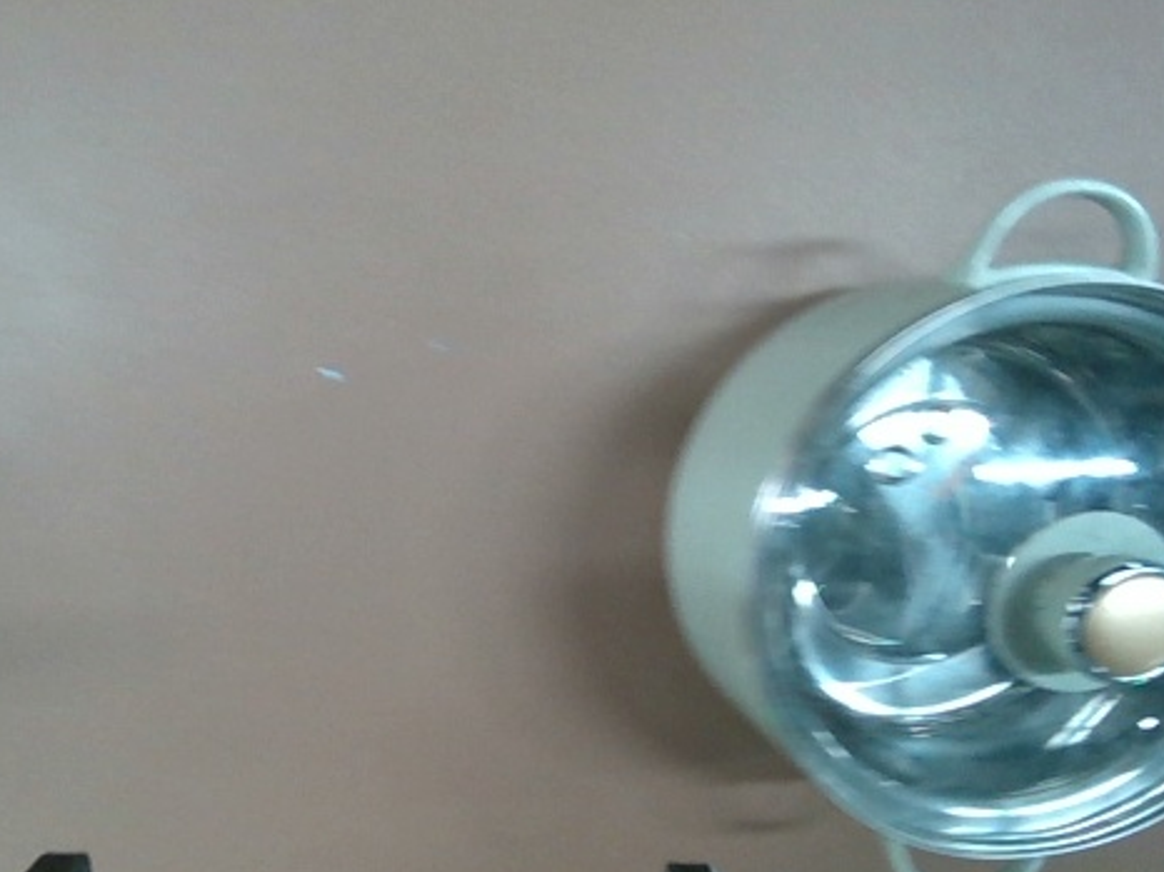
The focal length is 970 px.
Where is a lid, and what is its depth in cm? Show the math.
Pixel: (995, 523)
Opposite edges: (994, 291), (994, 855)
Apparent size = 855 - 291 = 564 px
Actual size ≈ 23.6 cm
Distance = focal length × actual size / apparent size = 970 × 23.6 / 564 = 40.6 cm
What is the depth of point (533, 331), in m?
0.495
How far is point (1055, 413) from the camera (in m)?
0.405
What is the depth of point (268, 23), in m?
0.461
